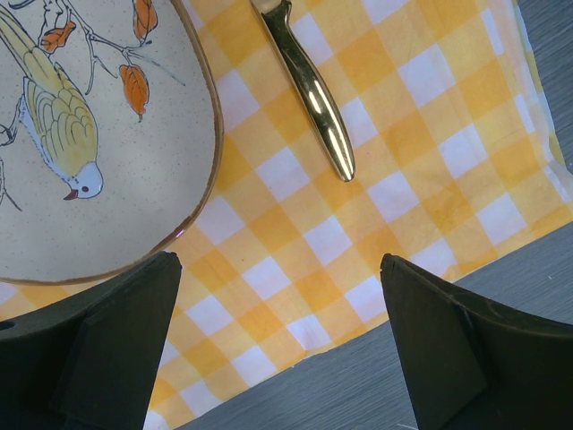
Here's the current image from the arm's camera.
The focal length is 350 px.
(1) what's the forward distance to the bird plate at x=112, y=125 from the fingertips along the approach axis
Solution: 3.2 inches.
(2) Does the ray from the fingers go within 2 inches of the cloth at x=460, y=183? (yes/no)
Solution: No.
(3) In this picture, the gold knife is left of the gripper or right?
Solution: Right.
